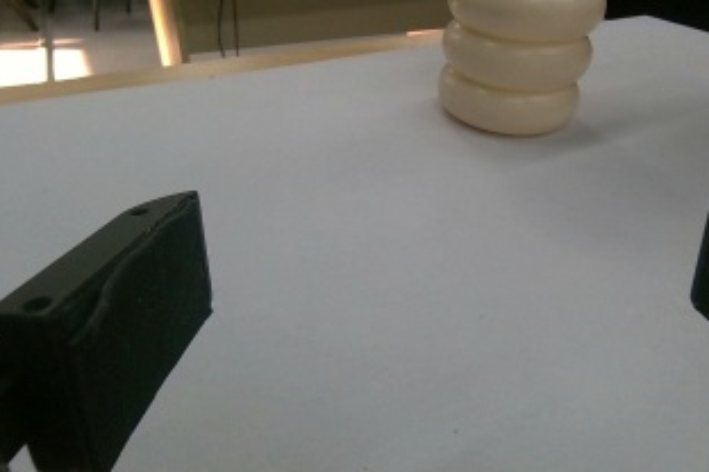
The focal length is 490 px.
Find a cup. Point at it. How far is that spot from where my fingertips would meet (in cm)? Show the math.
Where the fingertips would meet: pixel (442, 228), depth ~ 11.2 cm
Cup: pixel (516, 44), depth ~ 30.6 cm
Ahead = object depth - fingertip depth = 30.6 - 11.2 = 19.4 cm
Right of the fingertips ~ 6.5 cm
Down from the fingertips ~ -10.3 cm
Distance = sqrt(ahead**2 + right**2 + down**2) = sqrt(19.4**2 + 6.5**2 + (-10.3)**2) = 22.9 cm
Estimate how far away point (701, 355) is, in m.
0.190
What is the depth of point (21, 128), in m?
0.309
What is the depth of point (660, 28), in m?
0.612
